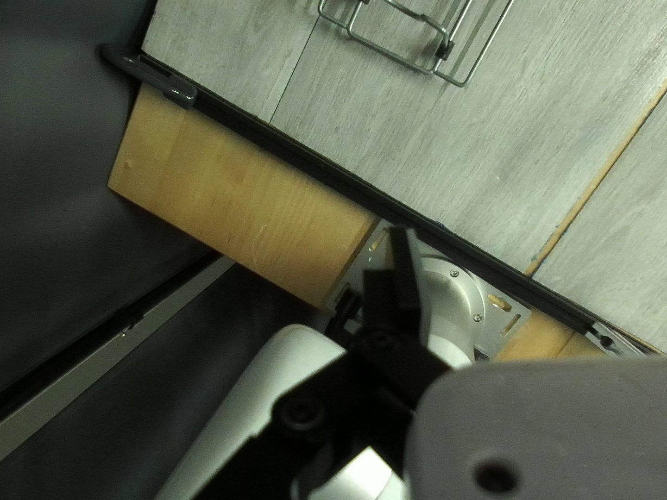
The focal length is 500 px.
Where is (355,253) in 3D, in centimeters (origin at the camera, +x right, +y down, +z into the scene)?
(2.4, 0.3, 54.6)

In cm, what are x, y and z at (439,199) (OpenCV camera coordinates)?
(10.9, -5.2, 50.8)

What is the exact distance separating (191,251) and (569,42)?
2.120 ft

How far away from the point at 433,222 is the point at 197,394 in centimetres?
39.6

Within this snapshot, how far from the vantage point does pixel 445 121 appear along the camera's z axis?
48.5cm

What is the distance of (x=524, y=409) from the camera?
0.235 feet

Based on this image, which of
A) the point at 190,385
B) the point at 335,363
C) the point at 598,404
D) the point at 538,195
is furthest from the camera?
the point at 190,385

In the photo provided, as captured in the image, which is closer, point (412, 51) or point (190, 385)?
point (412, 51)

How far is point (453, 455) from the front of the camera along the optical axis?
0.067 m

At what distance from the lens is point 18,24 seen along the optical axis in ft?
1.328

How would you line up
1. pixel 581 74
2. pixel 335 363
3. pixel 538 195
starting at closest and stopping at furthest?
pixel 335 363 < pixel 581 74 < pixel 538 195

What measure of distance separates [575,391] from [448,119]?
1.453 feet

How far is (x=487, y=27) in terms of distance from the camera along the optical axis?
0.452 metres

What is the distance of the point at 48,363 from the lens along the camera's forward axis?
58.0 centimetres

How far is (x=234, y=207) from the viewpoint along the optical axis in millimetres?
564

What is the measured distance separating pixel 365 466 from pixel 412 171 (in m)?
0.317

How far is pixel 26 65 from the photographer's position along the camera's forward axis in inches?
16.79

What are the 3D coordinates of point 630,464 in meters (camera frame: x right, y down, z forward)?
(0.039, 0.028, 0.063)

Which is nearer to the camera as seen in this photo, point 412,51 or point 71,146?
point 412,51

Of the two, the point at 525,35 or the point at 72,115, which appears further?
the point at 72,115

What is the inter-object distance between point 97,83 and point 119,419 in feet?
1.200

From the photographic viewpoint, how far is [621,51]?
0.433 meters

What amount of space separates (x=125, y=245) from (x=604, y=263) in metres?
0.569
